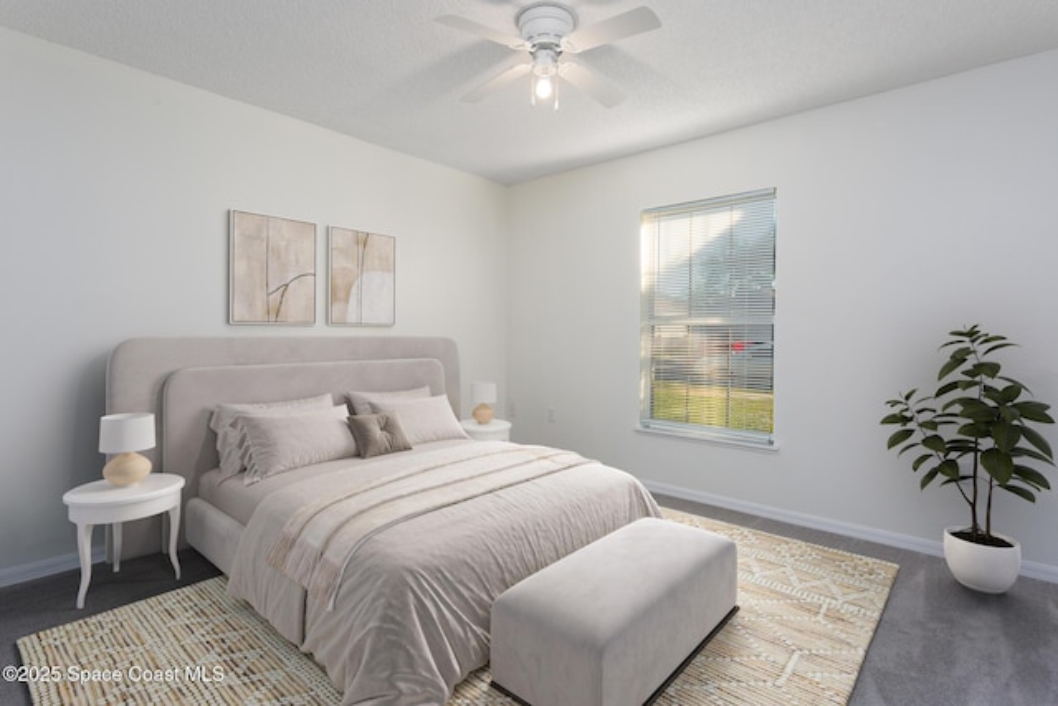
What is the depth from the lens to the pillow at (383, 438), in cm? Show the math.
Edges: (354, 441), (403, 431)
True size across the line of sight ≈ 30.6 cm
Size in pixels = √((403 - 354)² + (441 - 431)²) = 50 px
Focal length ≈ 530 px
Distance from the camera = focal length × true size / size in pixels = 530 × 30.6 / 50 = 324.4 cm
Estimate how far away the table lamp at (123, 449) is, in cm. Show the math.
Edges: (127, 413), (127, 486)
True size across the line of sight ≈ 35.5 cm
Size in pixels = 486 - 413 = 73 px
Distance from the camera = focal length × true size / size in pixels = 530 × 35.5 / 73 = 257.7 cm
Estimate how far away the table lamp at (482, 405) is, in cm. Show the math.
Edges: (484, 381), (484, 424)
True size across the line of sight ≈ 36.6 cm
Size in pixels = 424 - 381 = 43 px
Distance from the camera = focal length × true size / size in pixels = 530 × 36.6 / 43 = 451.1 cm
